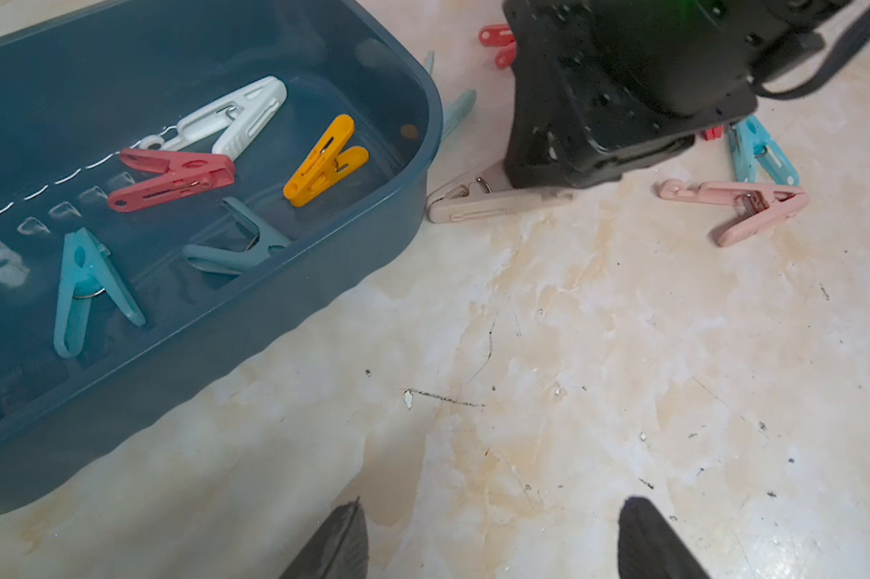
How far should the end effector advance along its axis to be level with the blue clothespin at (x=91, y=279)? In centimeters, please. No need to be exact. Close to 12 cm.
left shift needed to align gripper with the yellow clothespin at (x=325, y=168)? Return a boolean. true
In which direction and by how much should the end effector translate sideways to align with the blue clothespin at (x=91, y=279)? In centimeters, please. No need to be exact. For the blue clothespin at (x=91, y=279): 17 cm to the left.
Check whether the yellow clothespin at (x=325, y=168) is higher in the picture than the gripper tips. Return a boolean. True.
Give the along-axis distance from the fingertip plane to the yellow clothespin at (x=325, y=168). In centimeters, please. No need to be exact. It's 17 cm.
